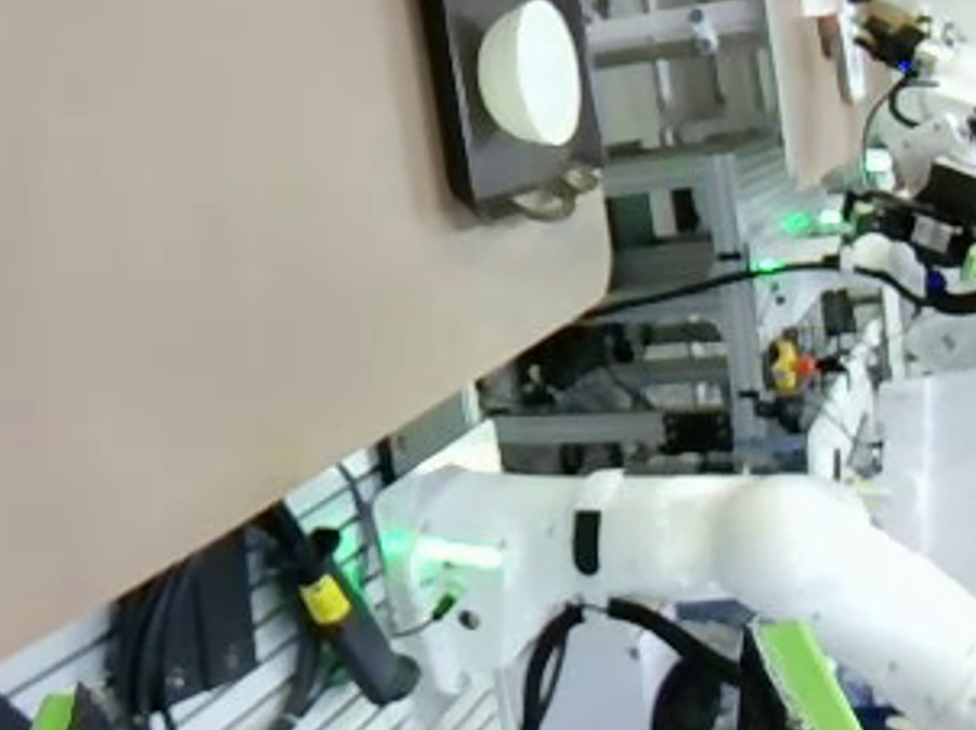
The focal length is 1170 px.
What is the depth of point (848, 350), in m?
2.624
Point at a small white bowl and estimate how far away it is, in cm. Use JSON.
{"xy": [534, 88], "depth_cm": 88.8}
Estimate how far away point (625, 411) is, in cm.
271.1
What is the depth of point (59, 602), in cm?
50.8
